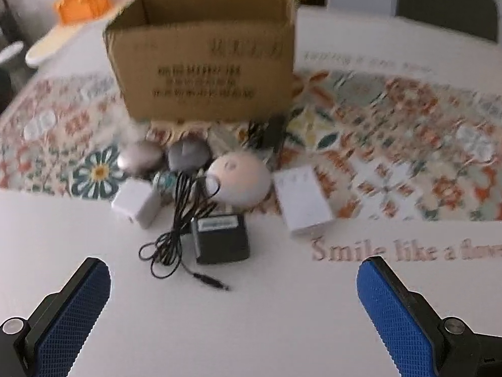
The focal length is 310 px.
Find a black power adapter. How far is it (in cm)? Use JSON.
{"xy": [220, 238], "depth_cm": 29.1}
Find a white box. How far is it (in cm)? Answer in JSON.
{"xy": [302, 202], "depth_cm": 32.3}
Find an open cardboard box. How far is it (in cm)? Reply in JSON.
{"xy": [204, 63], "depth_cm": 34.6}
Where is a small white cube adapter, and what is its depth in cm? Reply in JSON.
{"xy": [137, 204], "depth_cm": 32.1}
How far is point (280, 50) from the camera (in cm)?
32.1
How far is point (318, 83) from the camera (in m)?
0.479
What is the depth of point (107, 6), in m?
1.480
